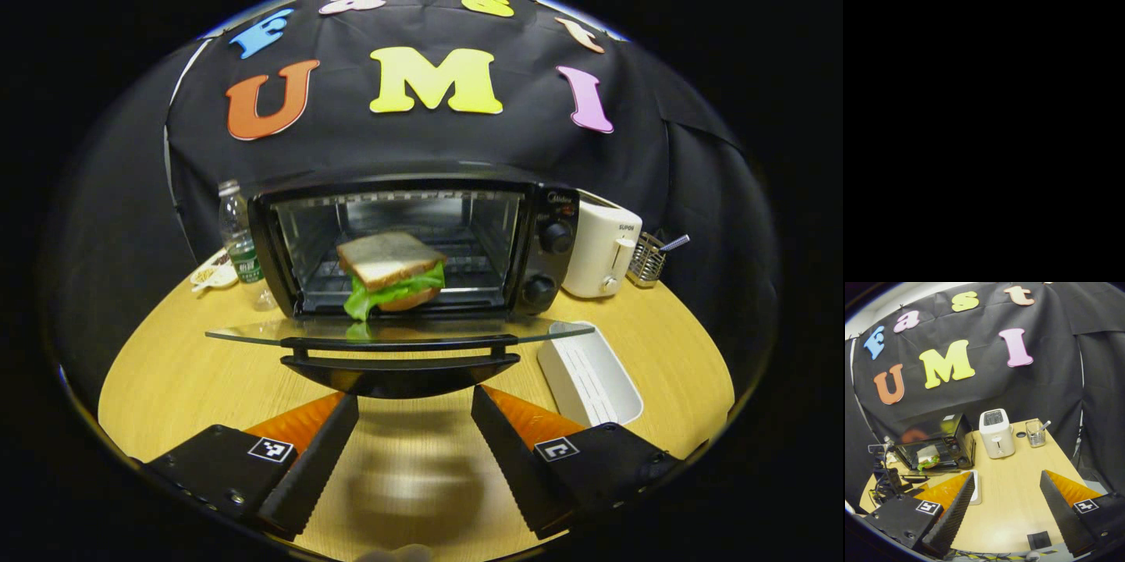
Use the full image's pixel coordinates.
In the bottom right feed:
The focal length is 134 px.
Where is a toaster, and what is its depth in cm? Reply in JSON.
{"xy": [995, 433], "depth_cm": 47.8}
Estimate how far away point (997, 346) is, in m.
0.715
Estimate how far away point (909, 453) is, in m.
0.499
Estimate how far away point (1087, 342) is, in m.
0.548
